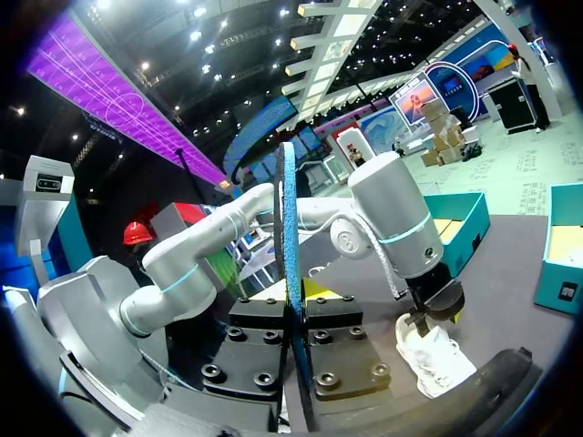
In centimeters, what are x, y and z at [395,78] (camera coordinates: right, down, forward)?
(491.8, -644.3, 696.9)

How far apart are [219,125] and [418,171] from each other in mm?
7709

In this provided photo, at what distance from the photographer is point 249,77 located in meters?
5.797

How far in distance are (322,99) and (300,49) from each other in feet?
9.672

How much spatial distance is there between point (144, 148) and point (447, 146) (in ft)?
32.134

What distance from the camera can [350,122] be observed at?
815.6cm

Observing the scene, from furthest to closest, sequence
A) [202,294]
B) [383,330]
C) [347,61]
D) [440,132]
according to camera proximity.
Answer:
[347,61]
[440,132]
[383,330]
[202,294]

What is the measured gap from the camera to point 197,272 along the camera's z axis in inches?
15.37

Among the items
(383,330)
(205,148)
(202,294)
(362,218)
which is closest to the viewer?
(362,218)

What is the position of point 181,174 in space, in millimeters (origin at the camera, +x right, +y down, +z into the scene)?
(-4961, -1532, 7285)

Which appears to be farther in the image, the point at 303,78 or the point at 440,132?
the point at 303,78

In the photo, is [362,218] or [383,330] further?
[383,330]

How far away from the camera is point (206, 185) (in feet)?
25.844

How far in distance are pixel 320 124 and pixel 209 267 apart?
24.909 ft

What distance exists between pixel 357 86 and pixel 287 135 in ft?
13.906

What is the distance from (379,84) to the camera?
731.6 centimetres

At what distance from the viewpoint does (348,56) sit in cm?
615.7

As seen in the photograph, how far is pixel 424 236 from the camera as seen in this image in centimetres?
22.7

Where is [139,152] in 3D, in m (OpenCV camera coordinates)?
(-6.172, -2.259, 5.564)

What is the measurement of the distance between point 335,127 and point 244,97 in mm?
4289

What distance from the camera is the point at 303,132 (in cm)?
837.7

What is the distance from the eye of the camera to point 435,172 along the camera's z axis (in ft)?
11.132

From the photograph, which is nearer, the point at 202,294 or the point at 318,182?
the point at 202,294
